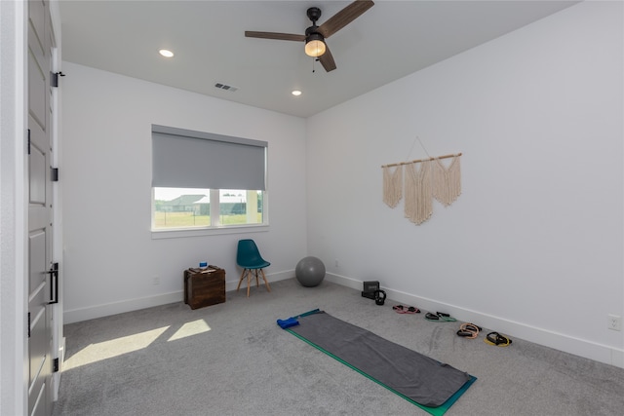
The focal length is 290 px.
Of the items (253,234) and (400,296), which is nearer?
(400,296)

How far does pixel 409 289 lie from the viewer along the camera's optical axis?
12.5ft

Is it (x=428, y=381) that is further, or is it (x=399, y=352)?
(x=399, y=352)

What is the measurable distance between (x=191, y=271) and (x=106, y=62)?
8.94 ft

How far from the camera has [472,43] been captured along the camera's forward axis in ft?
10.1

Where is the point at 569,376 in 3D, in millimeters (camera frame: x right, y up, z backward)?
(1984, -1298, -2199)

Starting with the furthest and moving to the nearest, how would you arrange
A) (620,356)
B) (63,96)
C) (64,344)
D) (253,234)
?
(253,234), (63,96), (64,344), (620,356)

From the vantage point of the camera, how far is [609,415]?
1803 millimetres

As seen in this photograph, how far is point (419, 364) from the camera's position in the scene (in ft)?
7.84

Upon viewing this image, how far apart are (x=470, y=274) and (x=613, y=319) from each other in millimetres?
1123

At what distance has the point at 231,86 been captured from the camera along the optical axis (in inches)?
157

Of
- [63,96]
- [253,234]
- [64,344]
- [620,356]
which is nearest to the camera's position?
[620,356]

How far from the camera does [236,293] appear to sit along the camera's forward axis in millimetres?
4352

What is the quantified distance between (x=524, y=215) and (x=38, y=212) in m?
3.75

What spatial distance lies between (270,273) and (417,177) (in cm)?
287

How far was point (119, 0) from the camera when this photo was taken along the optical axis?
7.75 feet

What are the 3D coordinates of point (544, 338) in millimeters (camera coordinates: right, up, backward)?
(2174, -1221, -2672)

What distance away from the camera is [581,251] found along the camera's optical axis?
2508 millimetres

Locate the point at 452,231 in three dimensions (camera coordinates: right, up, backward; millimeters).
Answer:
(1661, -276, -3369)

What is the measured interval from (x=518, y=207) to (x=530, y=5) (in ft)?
5.91

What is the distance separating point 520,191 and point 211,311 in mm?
3758

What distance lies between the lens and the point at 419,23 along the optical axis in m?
2.71

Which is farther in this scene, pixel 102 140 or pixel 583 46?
pixel 102 140
